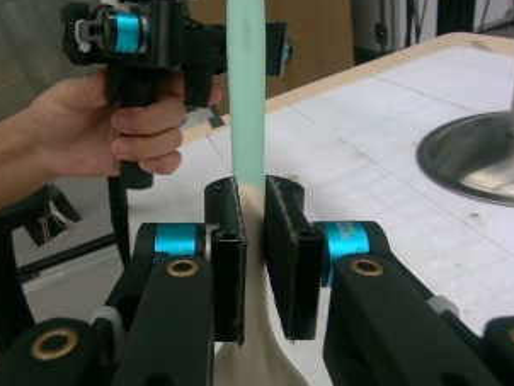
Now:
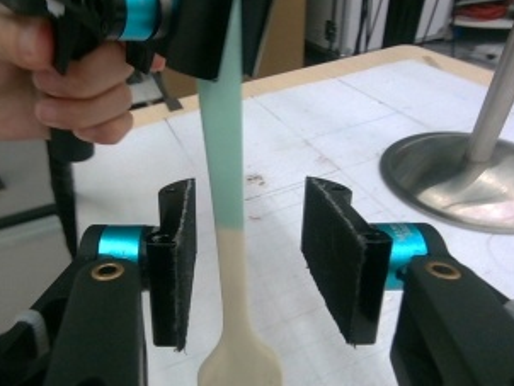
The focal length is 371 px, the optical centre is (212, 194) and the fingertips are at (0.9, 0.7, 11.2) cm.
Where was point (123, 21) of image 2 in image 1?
[114, 40]
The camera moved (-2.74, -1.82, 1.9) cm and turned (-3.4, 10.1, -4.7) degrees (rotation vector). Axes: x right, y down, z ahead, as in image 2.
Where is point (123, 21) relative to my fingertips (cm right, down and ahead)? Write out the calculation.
Same point in image 1: (114, 40)
Lens distortion: small
Without the rotation = (114, 40) rotated by (3.4, -10.1, 4.7) degrees = (51, -9)
Shift in x = 51 - 123 = -72 px
Pixels from centre = 51 - 212 = -161 px
Depth = (focal length * move right - pixels from centre * move ahead) / shift = (371 * (-2.74) - (-161) * 1.9) / (-72) = (-1016.54 - (-305.9)) / (-72) = -710.64 / (-72) = 9.9 cm
Right of the camera = (x - centre x) * depth / focal length = (123 - 212) * 9.9 / 371 = -2.4 cm
Down from the camera = (y - centre y) * depth / focal length = (21 - 194) * 9.9 / 371 = -4.6 cm
From the fingertips = (right, down, depth) - fingertips = (-2.4, -4.6, 9.9) - (0.9, 0.7, 11.2) = (-3.3, -5.3, -1.3) cm
Between the fingers? no
